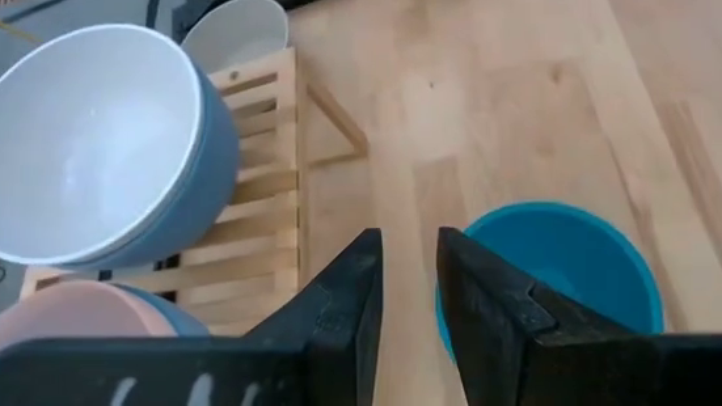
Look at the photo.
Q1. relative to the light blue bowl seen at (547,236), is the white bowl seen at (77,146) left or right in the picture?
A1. left

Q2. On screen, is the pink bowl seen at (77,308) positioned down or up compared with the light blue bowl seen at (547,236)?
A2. down

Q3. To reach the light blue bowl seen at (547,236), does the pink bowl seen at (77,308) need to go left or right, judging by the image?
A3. right

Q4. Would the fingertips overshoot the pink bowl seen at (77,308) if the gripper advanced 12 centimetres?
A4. yep

